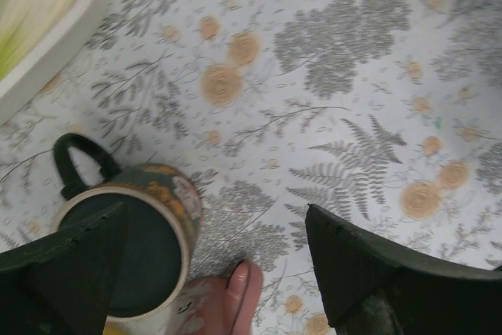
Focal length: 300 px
<question>State the lateral offset of the mug @ (152, 188) with respect to the gripper tips. [m]</question>
<answer>left: 0.05 m</answer>
<question>0.07 m forward along the gripper axis — would that still leave it short of the mug @ (152, 188)? (yes/no)</question>
<answer>no</answer>
